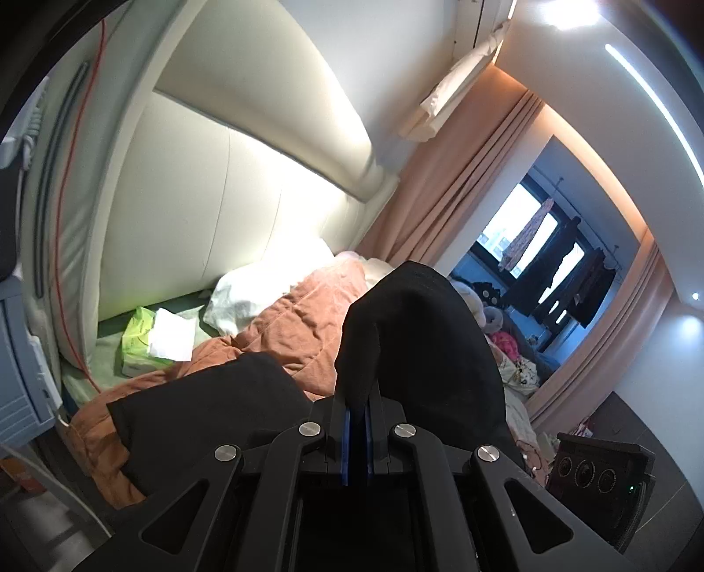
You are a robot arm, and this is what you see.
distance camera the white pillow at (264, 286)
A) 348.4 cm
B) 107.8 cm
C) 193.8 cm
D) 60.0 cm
D
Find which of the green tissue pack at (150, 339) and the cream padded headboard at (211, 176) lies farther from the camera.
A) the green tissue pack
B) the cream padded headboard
B
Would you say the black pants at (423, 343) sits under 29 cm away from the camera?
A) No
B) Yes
B
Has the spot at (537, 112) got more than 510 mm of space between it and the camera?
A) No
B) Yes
B
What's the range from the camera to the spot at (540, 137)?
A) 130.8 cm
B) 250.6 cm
A
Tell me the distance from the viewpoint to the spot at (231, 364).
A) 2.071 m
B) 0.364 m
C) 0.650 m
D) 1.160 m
B
